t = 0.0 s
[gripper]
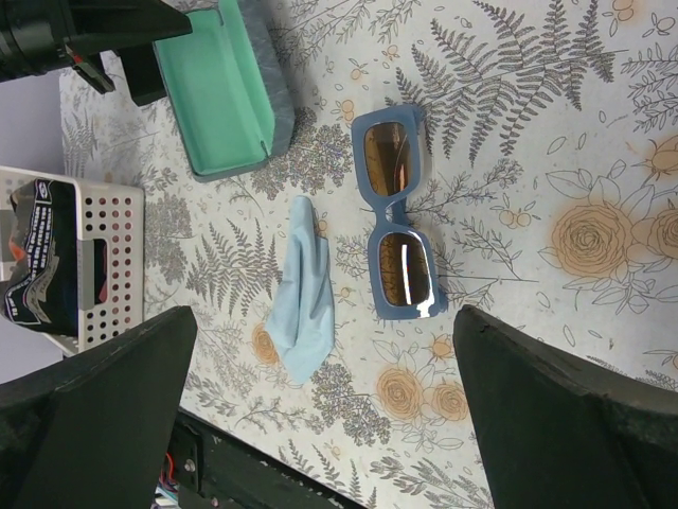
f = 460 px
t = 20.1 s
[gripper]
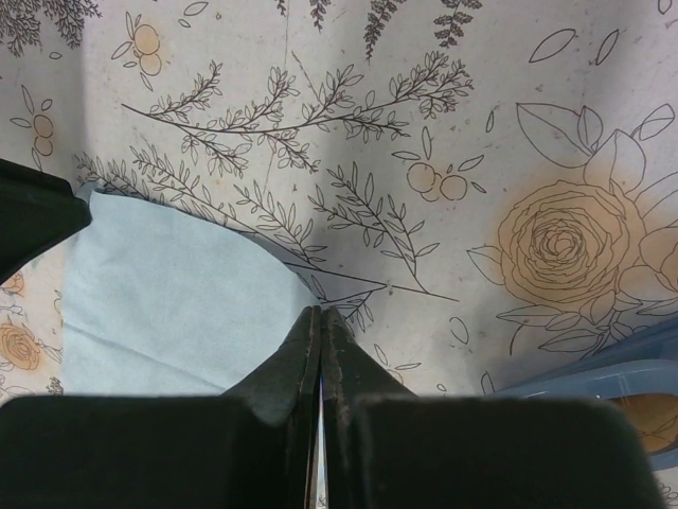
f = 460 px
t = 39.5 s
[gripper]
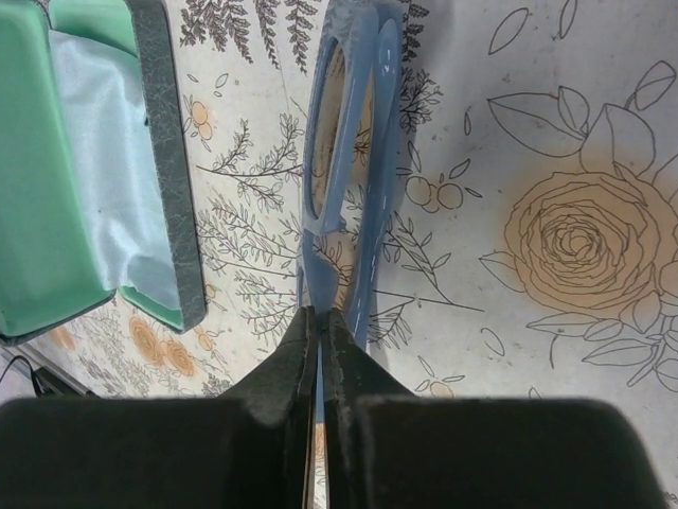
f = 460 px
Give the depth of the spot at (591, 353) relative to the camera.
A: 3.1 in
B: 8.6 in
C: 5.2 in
C

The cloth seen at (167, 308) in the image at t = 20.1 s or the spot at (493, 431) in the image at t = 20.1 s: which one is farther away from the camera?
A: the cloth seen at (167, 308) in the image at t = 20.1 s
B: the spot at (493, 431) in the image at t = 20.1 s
A

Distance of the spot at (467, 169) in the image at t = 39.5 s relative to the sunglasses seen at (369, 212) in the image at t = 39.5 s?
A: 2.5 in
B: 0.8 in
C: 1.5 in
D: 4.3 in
C

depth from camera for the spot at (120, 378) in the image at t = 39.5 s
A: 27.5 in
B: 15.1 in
B

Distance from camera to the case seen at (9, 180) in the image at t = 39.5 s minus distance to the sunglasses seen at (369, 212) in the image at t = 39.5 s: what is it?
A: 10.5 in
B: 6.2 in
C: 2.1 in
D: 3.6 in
C

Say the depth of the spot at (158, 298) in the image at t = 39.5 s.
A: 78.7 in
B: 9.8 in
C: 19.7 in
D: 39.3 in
B

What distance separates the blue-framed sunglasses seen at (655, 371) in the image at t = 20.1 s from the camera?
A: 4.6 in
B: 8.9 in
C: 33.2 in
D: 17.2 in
A

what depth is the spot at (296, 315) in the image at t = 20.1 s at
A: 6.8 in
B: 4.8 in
A

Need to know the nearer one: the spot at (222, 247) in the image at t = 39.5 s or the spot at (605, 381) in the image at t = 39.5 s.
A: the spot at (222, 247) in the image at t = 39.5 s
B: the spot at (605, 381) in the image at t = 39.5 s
B

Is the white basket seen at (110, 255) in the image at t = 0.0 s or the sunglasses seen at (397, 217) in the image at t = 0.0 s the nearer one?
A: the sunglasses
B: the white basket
A

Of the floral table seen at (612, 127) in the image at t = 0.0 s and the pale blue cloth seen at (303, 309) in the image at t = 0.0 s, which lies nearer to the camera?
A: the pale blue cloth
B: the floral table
B

